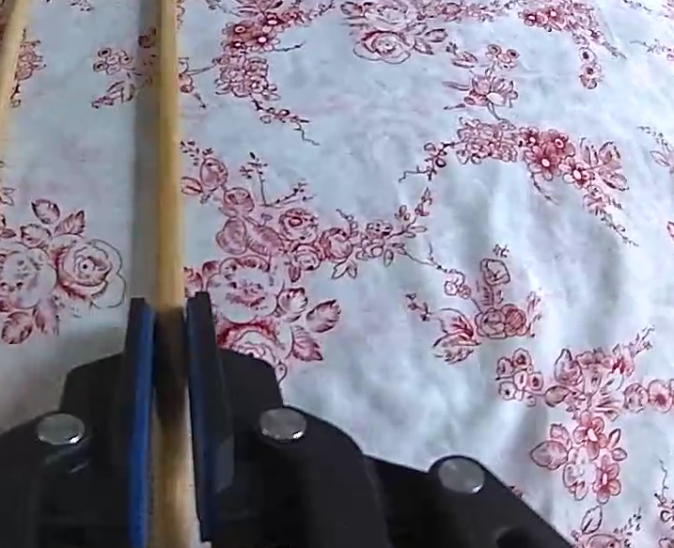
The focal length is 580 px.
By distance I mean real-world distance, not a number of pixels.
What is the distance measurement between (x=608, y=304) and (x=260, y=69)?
5.08 inches

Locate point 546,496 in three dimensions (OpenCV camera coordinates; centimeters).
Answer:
(5.2, 5.3, 12.4)

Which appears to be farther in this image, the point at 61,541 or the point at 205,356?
the point at 205,356

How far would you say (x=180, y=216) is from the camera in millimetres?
145

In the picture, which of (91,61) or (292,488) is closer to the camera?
(292,488)

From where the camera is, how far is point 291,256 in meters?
0.14

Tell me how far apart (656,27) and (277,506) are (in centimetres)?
26.3

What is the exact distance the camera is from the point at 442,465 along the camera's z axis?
8.0cm

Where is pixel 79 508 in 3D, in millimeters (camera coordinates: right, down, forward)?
(-32, 33, 69)

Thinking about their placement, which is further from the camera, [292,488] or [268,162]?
[268,162]

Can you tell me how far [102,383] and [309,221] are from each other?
74mm

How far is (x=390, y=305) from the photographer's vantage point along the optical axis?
0.14m

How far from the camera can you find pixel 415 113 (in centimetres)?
17.5

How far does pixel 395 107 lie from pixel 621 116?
0.300 ft

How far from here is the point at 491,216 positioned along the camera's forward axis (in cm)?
16.0

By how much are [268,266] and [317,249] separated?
0.01 meters

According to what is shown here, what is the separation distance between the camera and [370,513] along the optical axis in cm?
7.1

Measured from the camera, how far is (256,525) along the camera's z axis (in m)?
0.07

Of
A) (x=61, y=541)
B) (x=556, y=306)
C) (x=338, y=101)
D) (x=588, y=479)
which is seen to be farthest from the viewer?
(x=338, y=101)

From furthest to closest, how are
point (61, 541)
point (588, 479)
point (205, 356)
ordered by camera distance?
1. point (588, 479)
2. point (205, 356)
3. point (61, 541)

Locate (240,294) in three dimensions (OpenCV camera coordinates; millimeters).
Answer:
(-23, 5, 138)

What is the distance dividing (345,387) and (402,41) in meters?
0.12

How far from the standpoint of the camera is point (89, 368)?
9.5cm
